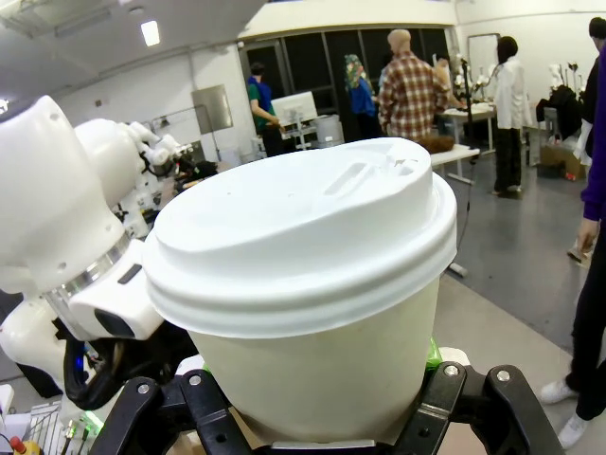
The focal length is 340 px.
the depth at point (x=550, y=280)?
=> 1976 mm
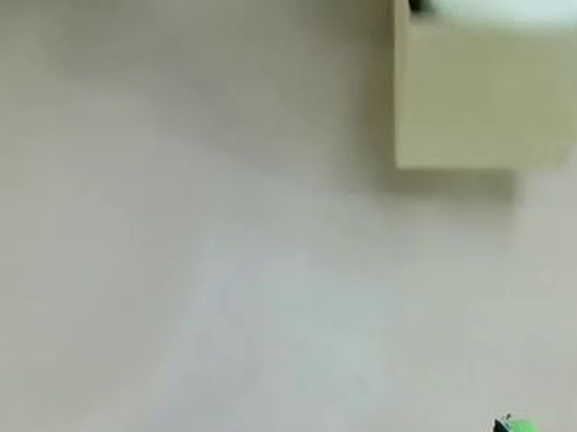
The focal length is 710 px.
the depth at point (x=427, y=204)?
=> 381 mm
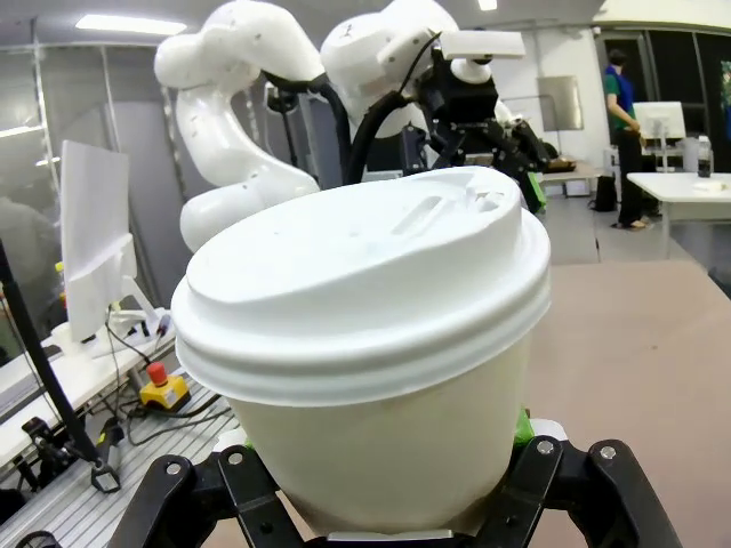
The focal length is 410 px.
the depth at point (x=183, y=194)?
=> 3699 mm
